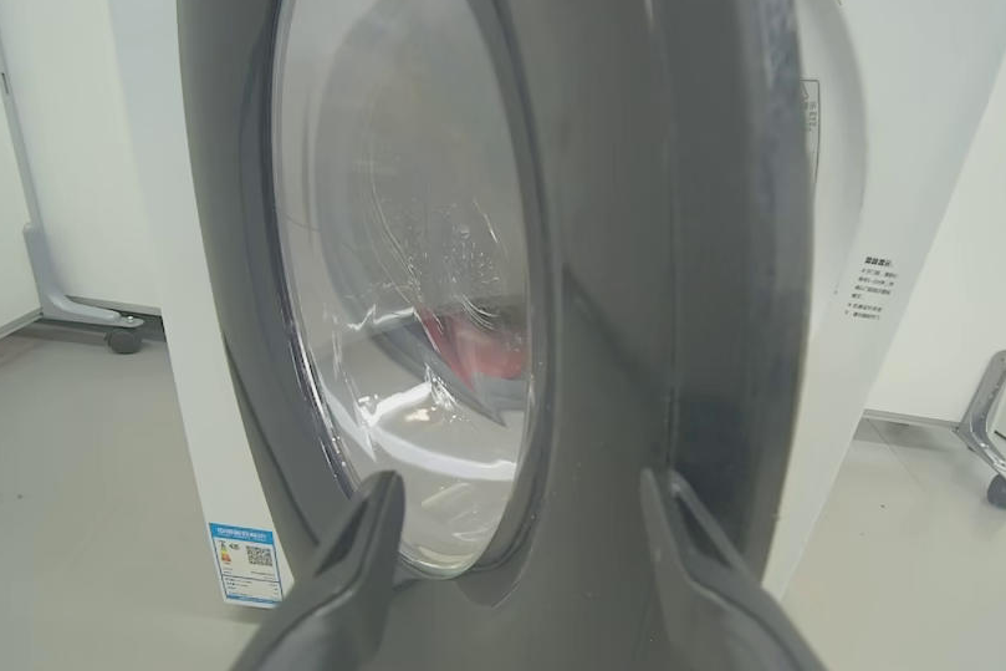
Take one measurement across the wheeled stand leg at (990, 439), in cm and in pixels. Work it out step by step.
Actual size ≈ 22.0 cm
Edges: (982, 380), (999, 507)
Size in pixels = √((999 - 982)² + (507 - 380)²) = 128 px
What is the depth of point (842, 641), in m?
0.68
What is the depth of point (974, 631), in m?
0.72
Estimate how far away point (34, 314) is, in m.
0.99
